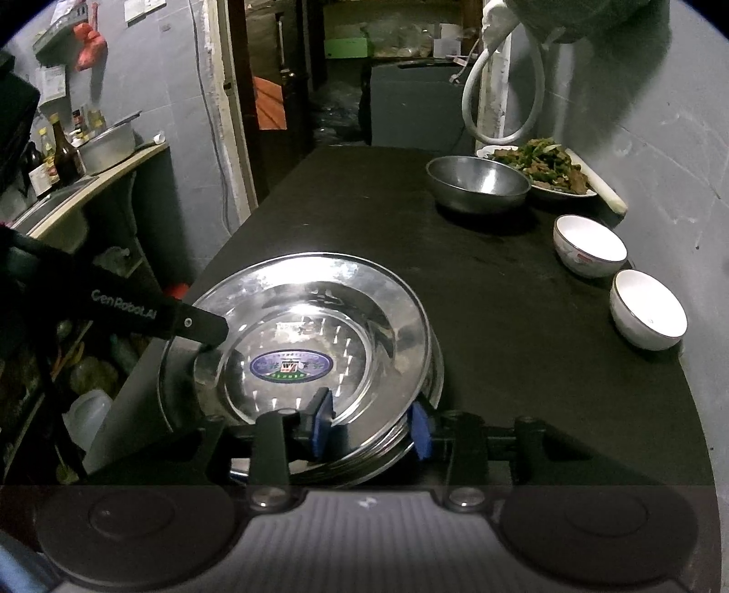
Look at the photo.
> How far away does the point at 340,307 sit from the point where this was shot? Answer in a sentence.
The point at 340,307 has a depth from the camera of 19.9 cm.
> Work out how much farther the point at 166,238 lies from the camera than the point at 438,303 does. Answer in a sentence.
The distance from the camera to the point at 166,238 minus the distance to the point at 438,303 comes out to 82.1 cm.
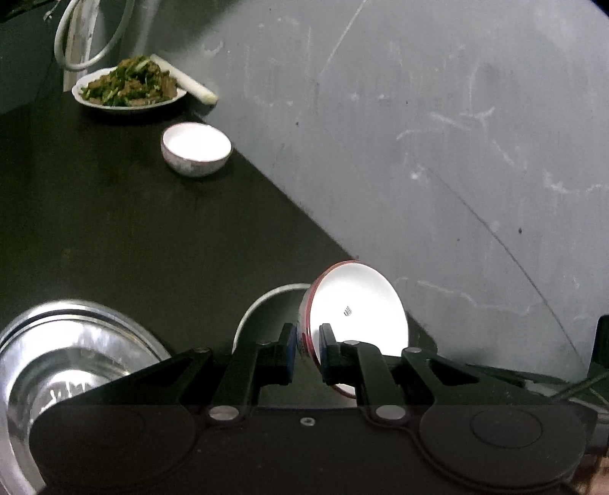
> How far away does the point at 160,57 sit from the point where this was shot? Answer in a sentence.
The point at 160,57 has a depth from the camera of 38.0 cm.
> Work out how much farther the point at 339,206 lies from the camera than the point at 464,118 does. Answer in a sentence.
The distance from the camera to the point at 339,206 minus the distance to the point at 464,118 comes out to 12.1 cm.
